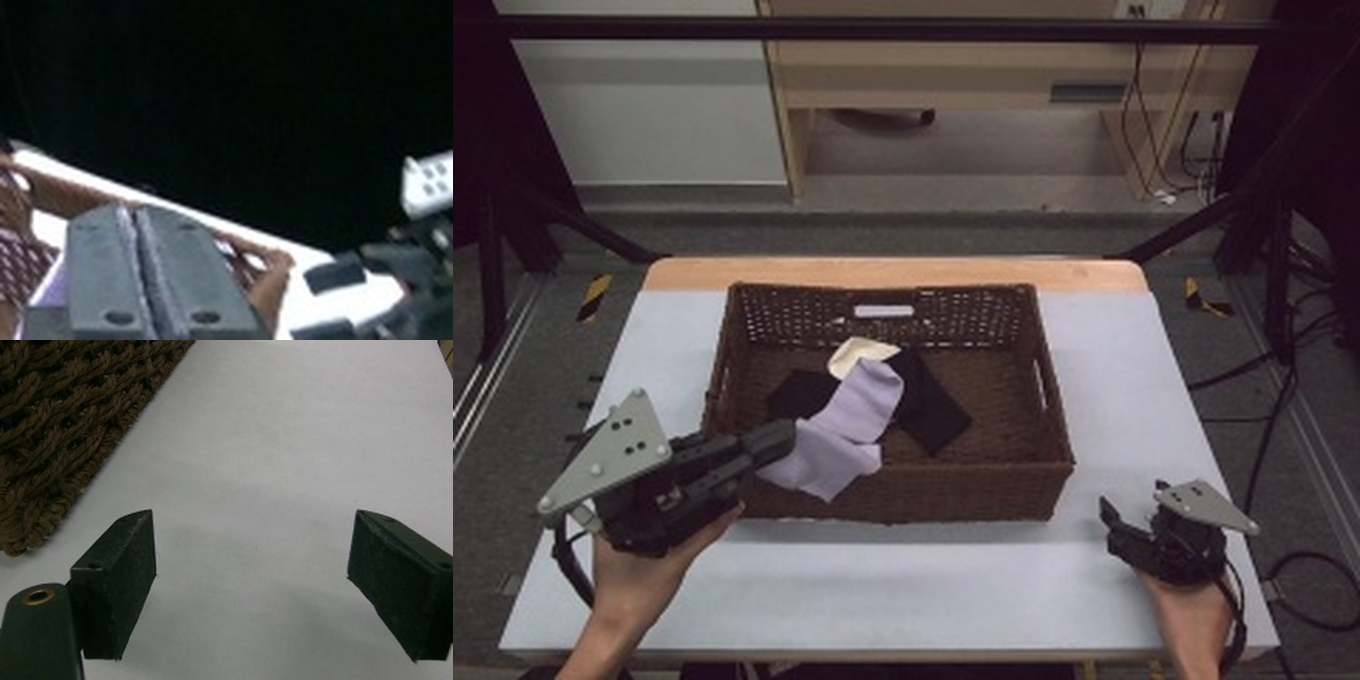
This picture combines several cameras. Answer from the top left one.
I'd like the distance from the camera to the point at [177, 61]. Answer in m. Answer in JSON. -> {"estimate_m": 1.52}
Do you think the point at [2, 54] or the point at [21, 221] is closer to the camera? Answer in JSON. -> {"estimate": "point at [21, 221]"}
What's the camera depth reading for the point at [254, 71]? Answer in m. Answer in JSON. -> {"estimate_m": 1.45}
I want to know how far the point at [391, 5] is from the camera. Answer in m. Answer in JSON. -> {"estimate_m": 1.30}
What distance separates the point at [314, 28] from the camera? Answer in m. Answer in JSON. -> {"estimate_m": 1.37}
